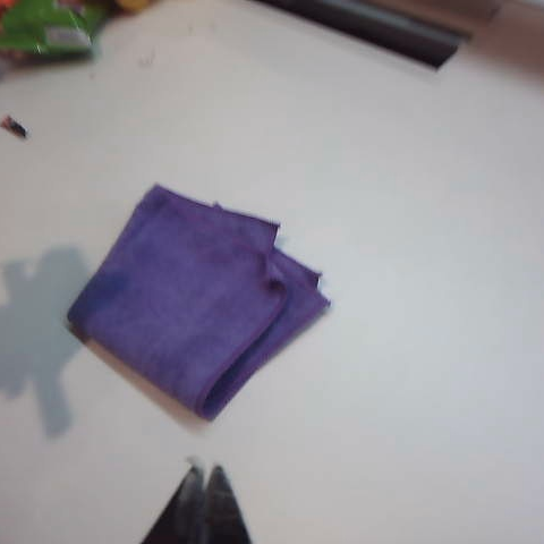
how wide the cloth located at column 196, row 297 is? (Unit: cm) 16.8
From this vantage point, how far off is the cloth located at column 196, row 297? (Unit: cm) 42.0
